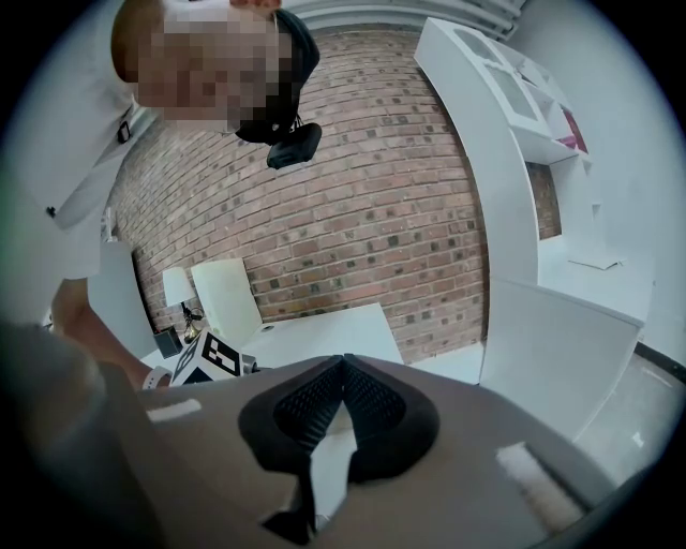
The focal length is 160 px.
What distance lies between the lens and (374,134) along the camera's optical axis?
21.46 inches

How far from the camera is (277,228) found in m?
0.637

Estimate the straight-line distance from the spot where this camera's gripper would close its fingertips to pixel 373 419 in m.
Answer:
0.052

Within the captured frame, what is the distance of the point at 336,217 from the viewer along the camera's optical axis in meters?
0.616

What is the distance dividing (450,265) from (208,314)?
0.961 meters

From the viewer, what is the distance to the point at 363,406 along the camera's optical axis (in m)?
0.074

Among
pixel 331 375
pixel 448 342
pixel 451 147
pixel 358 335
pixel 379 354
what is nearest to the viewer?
pixel 331 375

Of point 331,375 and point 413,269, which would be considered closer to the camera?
point 331,375

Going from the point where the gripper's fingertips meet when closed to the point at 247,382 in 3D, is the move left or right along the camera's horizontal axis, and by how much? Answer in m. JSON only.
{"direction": "left", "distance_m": 0.038}

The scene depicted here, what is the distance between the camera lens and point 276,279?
67.5 cm

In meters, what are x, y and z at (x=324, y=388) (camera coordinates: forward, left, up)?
(0.079, 0.010, -0.064)

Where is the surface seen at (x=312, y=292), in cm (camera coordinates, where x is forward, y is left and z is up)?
(67.5, 12.5, -7.9)

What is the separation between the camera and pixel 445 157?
541 millimetres

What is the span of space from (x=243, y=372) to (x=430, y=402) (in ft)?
0.695

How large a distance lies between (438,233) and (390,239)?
21.3cm

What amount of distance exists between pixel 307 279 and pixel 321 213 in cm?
27.4

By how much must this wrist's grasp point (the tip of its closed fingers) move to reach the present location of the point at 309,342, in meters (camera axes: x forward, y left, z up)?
(0.364, 0.093, -0.160)

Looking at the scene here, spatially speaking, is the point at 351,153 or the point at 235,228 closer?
the point at 351,153

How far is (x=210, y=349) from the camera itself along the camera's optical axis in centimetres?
13.5

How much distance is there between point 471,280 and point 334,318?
63.9 centimetres

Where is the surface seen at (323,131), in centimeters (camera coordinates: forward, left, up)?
(55.2, 7.9, 60.5)

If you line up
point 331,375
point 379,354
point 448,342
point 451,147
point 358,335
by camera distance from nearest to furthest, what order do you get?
point 331,375, point 379,354, point 358,335, point 451,147, point 448,342

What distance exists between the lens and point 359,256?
638 millimetres

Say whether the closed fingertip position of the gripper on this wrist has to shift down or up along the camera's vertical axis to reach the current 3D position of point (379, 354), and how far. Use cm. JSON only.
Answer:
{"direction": "down", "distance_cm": 13.0}

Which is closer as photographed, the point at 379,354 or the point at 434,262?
the point at 379,354

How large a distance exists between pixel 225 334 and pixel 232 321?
0.194 ft

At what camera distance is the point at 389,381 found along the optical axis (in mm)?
67
